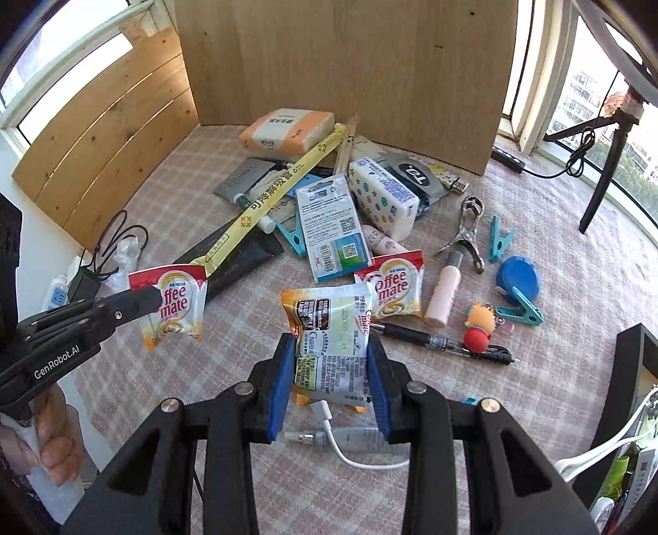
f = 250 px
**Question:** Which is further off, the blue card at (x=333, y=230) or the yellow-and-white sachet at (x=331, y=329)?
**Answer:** I think the blue card.

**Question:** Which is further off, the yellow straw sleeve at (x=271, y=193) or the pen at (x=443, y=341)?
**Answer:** I think the yellow straw sleeve.

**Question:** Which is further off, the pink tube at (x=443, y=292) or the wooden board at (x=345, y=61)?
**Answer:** I think the wooden board.

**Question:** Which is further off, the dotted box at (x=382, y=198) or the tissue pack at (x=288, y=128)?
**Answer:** I think the tissue pack.

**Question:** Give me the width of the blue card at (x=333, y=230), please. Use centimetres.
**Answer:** Roughly 5.5 cm.

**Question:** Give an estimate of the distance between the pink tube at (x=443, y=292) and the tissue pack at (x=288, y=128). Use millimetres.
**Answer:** Approximately 257 mm.

